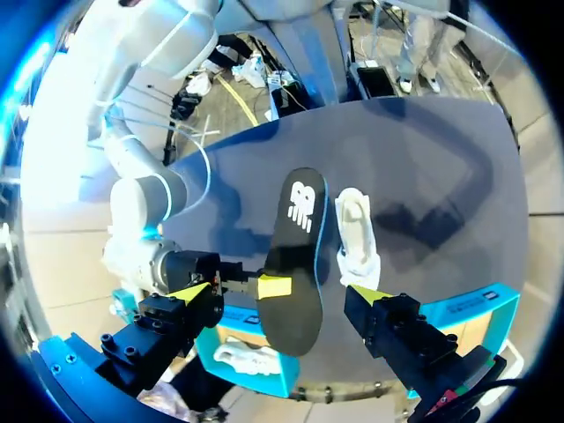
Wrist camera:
- The spot at (254, 108) — depth?
- 152.0 cm
- Now find how far the spot at (144, 105) is from the spot at (321, 58).
- 211.3 cm
- Does the spot at (134, 151) appear deeper in the image than the spot at (289, 238)?
- yes
- how far away is the spot at (321, 58) from the camera in this shot
- 53.7 cm
- The spot at (329, 329) is it farther from camera than the spot at (144, 105)?
- no
- Judging from the image, how far is the spot at (134, 151) from the spot at (254, 108)?
- 148.1 cm
- What's the range from the camera to the spot at (313, 144)?
- 52.7 cm
